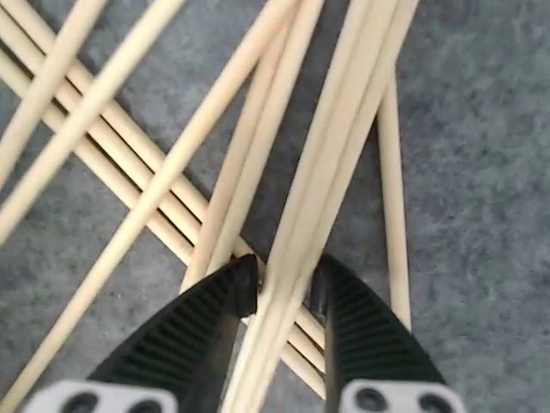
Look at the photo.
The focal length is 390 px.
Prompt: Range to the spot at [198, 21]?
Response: 11.3 cm

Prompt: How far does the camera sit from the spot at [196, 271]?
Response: 13.2 cm

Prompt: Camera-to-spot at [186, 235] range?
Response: 13.1 cm

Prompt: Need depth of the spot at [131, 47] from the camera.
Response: 11.2 cm

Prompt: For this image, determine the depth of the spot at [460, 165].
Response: 12.0 cm

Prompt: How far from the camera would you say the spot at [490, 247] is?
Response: 12.6 cm

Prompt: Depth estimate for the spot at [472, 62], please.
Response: 11.1 cm

